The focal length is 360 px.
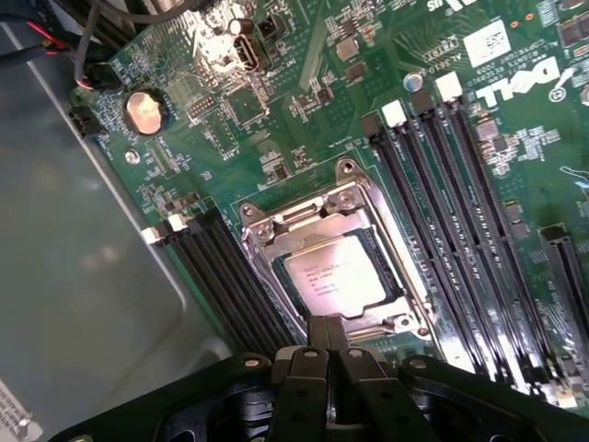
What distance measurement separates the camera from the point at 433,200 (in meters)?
0.156

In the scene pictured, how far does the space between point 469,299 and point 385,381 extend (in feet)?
0.320

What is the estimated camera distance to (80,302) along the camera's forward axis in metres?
0.162

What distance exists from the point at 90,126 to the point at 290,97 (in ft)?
0.353

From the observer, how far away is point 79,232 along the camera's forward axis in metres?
0.174

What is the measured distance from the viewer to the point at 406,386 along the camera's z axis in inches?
3.88

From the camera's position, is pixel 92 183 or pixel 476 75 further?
pixel 92 183

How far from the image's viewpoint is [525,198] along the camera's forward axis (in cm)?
14.8

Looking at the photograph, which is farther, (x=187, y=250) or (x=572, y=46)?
(x=187, y=250)

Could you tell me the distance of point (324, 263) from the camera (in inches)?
6.98

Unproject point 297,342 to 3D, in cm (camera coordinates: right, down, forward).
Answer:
(0.2, 6.9, 21.4)

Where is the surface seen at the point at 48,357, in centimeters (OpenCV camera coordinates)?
(-9.9, 5.3, 14.4)

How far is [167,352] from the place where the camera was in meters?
0.195

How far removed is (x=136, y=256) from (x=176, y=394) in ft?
0.413

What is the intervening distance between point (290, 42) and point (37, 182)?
0.424 feet

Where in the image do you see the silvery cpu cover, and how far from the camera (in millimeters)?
(276, 226), 180 millimeters

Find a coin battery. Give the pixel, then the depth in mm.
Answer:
[144,110], 174 mm

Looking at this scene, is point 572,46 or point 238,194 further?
point 238,194

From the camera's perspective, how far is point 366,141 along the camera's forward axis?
0.156 m
